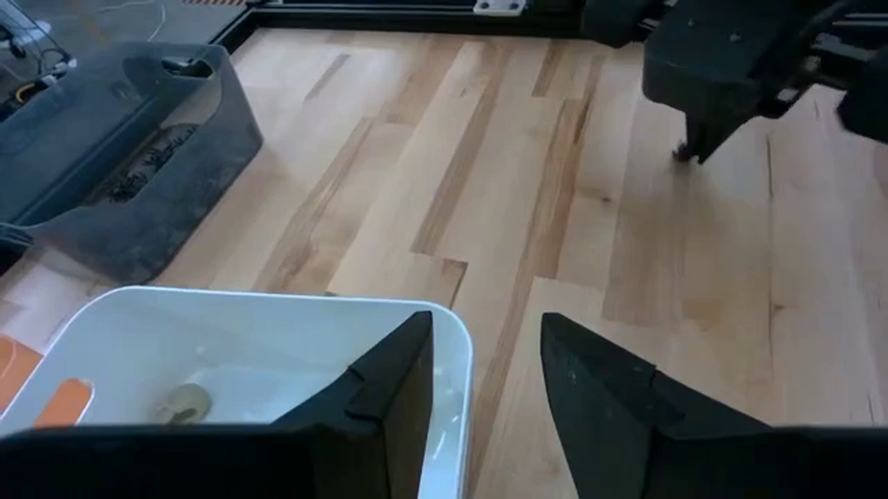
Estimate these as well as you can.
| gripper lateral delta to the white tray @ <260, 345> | 0.113 metres left. |
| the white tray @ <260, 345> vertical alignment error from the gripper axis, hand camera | 0.075 metres down. |
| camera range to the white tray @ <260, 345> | 0.245 metres. |
